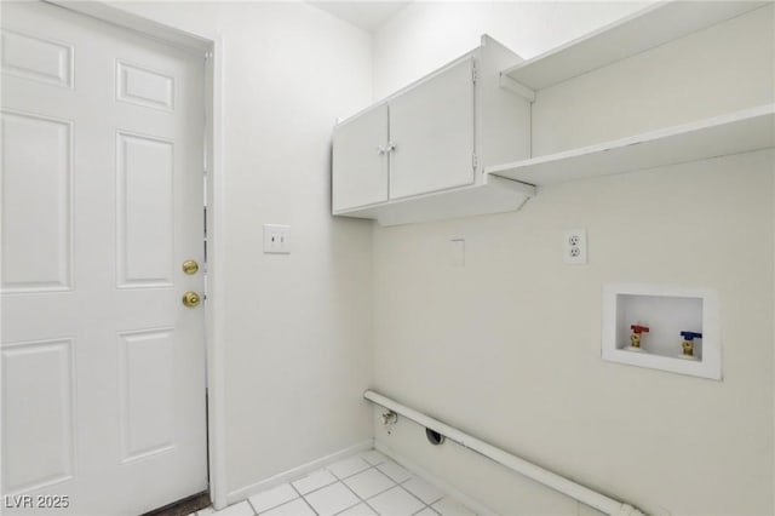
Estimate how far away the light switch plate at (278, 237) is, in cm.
176.7
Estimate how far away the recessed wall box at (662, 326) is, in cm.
111.6
